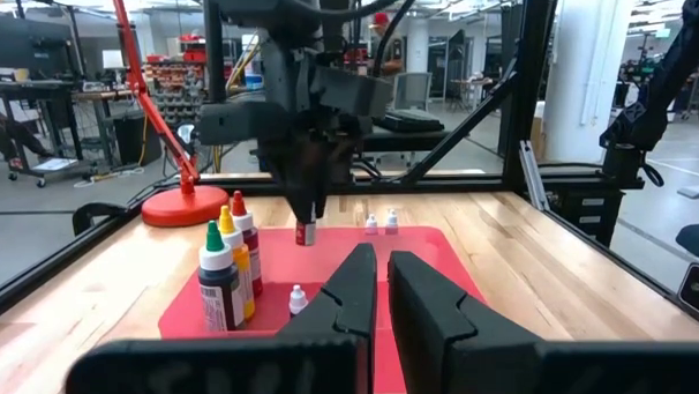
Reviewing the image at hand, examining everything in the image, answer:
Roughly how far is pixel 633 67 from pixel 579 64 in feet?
4.674

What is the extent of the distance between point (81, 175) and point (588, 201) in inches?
165.18

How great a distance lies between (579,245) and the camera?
56.0cm

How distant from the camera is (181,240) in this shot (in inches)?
24.00

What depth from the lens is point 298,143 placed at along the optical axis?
302 millimetres

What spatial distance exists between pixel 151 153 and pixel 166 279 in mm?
3979

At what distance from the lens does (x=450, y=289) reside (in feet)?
0.253

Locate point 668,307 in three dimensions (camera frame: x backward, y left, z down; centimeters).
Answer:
(-41.7, -36.2, 12.6)

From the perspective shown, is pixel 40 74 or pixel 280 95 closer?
pixel 280 95

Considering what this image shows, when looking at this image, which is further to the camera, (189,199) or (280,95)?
(189,199)

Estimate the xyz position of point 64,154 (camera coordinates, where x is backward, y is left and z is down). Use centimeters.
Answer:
(-373.8, 287.6, -43.0)

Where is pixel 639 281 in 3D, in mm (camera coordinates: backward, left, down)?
(-470, -371, 108)

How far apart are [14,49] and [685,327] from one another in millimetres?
4488

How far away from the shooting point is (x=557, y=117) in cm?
345.9

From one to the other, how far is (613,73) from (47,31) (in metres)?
5.038

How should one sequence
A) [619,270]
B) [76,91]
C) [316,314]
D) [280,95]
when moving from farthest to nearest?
[76,91], [619,270], [280,95], [316,314]

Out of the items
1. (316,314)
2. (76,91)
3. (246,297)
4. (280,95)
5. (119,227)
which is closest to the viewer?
(316,314)

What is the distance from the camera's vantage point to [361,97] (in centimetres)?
26.8

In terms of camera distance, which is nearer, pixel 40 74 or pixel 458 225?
pixel 458 225

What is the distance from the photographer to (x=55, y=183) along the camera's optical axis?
11.280 feet

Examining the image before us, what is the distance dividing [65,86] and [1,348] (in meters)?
3.987

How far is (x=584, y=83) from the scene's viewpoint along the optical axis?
324.4 centimetres

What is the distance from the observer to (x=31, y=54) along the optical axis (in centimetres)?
330.0
